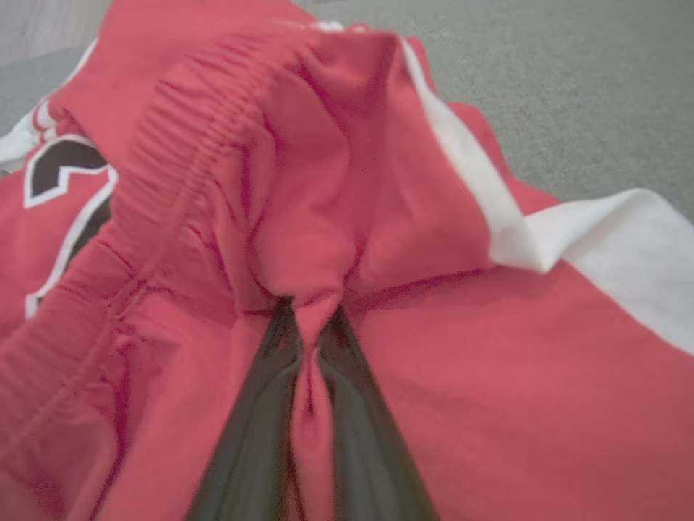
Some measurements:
Query: What's the distance to pixel (684, 20) from the camera position? Round it.
Result: 0.22 m
Query: I'm checking: pixel (330, 220) further than 0.2 m from the camera?
Result: No
Query: Report the depth value at pixel (158, 168). Round it.
Result: 0.08 m
Query: For this image, determine the depth of pixel (666, 48). Round it.
Result: 0.20 m
Query: For this image, determine the depth of pixel (551, 19). Round it.
Result: 0.21 m
